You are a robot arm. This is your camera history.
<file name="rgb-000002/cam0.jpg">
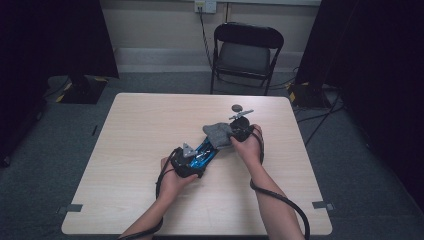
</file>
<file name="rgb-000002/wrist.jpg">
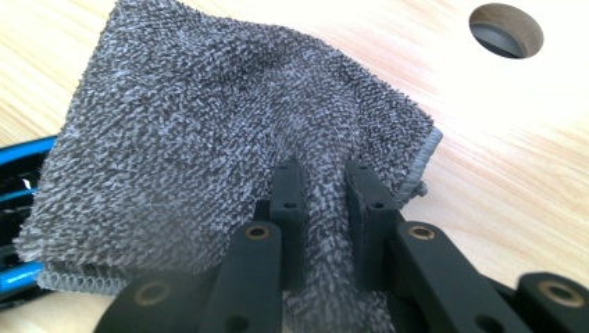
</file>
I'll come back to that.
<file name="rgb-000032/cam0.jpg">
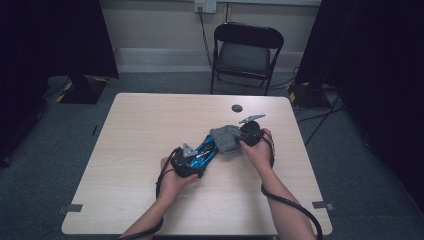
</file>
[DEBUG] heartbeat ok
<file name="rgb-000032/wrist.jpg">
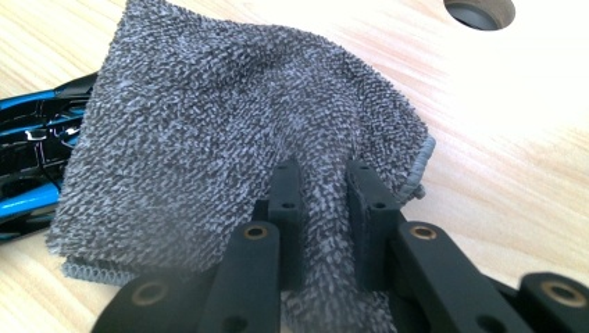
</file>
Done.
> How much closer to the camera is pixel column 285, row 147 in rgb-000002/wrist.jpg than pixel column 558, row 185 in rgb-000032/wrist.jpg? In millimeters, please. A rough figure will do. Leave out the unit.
51
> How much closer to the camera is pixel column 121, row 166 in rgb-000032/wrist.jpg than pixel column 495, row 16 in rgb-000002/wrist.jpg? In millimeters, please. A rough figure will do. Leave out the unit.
116
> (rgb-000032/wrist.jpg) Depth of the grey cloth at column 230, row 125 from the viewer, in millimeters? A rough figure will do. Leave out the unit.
116
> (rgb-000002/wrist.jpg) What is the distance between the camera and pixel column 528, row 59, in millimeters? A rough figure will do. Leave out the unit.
191
